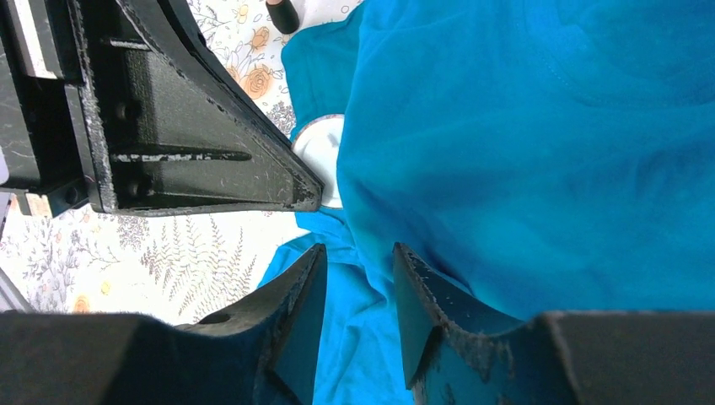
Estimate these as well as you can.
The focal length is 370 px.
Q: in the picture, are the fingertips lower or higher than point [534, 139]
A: lower
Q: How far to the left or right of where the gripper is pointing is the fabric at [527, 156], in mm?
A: right 88 millimetres
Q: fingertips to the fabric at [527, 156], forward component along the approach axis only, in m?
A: 0.060 metres
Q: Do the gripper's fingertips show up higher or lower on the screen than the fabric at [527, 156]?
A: lower
